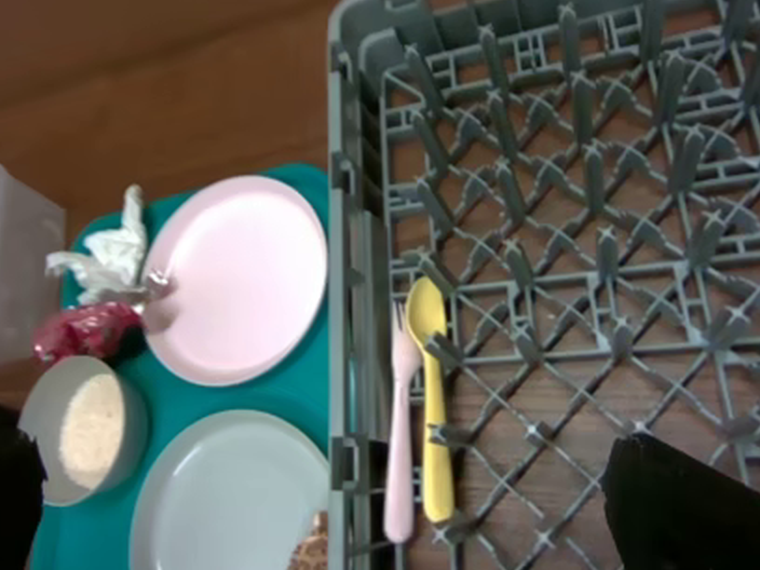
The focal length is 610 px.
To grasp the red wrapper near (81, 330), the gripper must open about 4.2 cm.
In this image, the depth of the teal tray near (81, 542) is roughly 51.3 cm.
